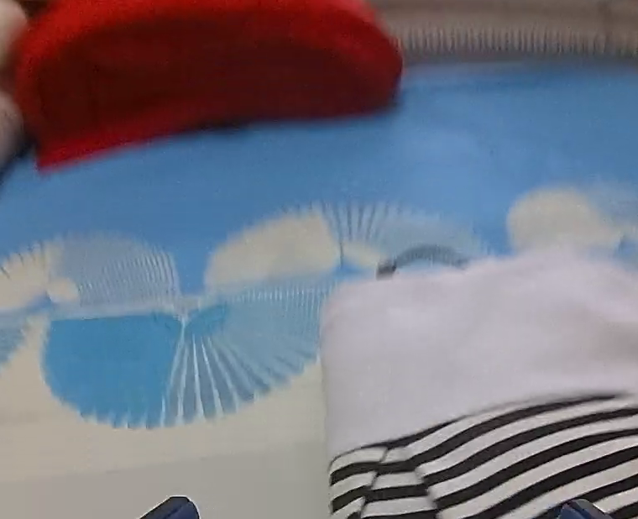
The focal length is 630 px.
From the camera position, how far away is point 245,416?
427 mm

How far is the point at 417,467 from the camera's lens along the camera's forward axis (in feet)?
0.947

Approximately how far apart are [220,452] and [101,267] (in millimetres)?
300

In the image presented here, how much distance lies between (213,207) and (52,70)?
34.2cm

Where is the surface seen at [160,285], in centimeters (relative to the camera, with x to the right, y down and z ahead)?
(-15.0, 2.2, 58.1)

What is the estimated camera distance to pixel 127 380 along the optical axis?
469mm

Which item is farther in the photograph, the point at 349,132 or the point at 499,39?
the point at 499,39

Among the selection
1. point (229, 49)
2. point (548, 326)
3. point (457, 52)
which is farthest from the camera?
point (457, 52)

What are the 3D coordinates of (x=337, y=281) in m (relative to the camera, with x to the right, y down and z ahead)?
(0.016, 0.020, 0.567)

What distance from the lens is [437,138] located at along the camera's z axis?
85.6cm

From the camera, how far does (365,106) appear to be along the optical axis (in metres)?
0.928

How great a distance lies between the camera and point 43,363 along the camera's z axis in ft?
1.616

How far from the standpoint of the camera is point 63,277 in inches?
23.99

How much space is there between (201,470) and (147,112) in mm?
632

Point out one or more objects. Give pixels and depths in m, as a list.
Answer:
- small garment [510, 402]: 0.311 m
- red folded blanket [199, 49]: 0.825 m

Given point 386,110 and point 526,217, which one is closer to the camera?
point 526,217

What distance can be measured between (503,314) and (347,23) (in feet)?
2.032

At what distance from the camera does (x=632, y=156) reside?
2.588 ft
